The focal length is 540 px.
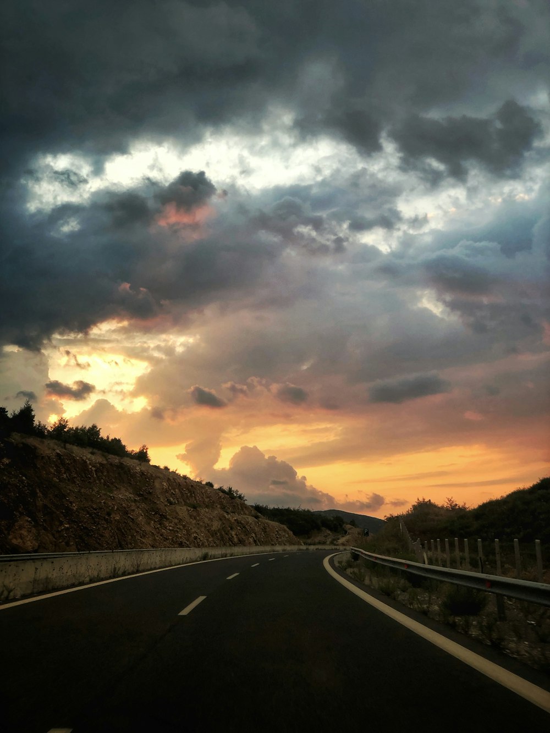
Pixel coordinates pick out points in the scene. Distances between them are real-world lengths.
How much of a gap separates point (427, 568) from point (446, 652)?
4.71 metres

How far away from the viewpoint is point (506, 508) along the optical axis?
45125 millimetres

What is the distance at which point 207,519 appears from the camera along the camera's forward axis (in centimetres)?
5531

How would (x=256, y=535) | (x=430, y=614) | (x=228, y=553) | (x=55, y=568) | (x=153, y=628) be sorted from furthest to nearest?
1. (x=256, y=535)
2. (x=228, y=553)
3. (x=55, y=568)
4. (x=430, y=614)
5. (x=153, y=628)

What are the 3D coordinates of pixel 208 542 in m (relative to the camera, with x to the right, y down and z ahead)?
(-6.36, 16.75, 51.72)

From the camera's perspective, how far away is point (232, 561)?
86.3 ft

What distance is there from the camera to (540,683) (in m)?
4.48

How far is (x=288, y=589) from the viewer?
1212cm

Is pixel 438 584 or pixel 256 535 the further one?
pixel 256 535

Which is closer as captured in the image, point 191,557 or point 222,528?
point 191,557

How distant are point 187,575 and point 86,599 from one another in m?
6.62

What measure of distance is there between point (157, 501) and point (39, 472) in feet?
47.3

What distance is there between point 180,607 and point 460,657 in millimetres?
5055

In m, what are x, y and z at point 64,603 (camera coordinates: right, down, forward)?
(-3.68, 4.14, 9.49)

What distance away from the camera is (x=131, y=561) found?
720 inches

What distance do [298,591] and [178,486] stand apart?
4716 cm

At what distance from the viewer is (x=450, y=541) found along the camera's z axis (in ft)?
149

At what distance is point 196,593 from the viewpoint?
11297mm

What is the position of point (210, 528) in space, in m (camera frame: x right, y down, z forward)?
(-6.45, 16.27, 54.69)

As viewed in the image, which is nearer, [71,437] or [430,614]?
[430,614]

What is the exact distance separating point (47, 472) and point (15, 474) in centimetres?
421

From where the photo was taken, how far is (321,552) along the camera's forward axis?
153ft

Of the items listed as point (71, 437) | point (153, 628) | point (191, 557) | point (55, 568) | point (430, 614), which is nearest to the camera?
point (153, 628)
